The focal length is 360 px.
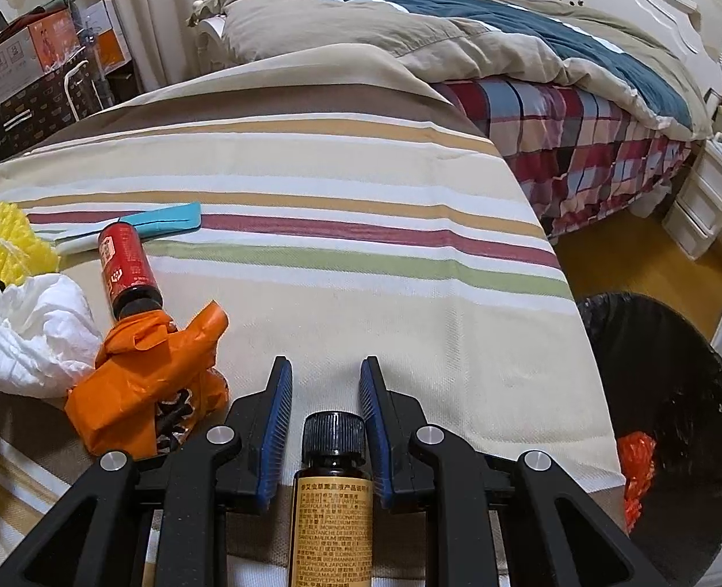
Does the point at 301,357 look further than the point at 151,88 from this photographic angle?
No

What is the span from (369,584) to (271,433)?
0.169ft

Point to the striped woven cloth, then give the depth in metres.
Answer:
[327,278], 0.154 metres

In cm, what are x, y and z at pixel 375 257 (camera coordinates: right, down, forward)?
(0.7, -1.6, 16.3)

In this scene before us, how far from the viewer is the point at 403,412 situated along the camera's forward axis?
92 millimetres

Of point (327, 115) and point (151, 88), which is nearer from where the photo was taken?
point (327, 115)

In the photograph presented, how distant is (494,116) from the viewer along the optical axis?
16.01 inches

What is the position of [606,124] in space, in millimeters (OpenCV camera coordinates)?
(524, -340, 546)

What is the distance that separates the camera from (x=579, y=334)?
0.465ft

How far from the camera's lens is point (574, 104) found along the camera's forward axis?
18.58 inches

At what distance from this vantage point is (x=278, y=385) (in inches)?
3.98

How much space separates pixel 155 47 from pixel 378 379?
1.95 m

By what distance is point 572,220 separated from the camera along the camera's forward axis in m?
0.73

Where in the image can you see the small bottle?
[331,532]

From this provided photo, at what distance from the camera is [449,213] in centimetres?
18.4

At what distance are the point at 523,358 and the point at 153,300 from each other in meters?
0.15

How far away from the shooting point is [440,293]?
0.15 meters

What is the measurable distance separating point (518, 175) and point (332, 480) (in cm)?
55.0

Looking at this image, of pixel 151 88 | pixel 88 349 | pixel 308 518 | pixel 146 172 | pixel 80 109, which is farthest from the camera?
pixel 151 88
